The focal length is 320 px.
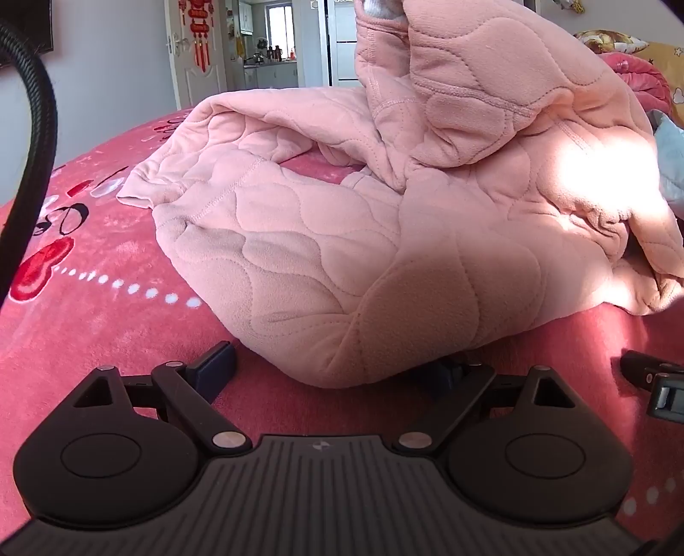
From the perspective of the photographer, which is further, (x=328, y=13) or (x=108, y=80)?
(x=328, y=13)

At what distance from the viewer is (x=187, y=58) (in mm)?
1843

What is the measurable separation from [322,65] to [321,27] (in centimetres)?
30.5

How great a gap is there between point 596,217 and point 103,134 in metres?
2.052

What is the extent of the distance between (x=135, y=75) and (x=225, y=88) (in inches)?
43.87

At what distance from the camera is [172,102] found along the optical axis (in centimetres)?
189.5

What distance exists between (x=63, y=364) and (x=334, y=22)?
2437 mm

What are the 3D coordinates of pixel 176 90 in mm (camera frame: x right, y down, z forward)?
(-1102, -1336, 1858)

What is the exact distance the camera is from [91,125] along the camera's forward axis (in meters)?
1.254

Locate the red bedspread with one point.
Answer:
(106, 334)

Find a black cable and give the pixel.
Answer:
(33, 149)

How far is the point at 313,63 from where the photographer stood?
2.023 m

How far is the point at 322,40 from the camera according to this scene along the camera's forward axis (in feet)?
5.968

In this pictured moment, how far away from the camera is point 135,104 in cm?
155.2

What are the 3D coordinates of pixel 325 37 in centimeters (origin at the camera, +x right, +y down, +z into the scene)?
(-1.4, -167.0, 181.0)

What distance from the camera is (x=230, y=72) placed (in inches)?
97.23

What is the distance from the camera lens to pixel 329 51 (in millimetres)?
1890

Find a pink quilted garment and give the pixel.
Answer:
[384, 239]
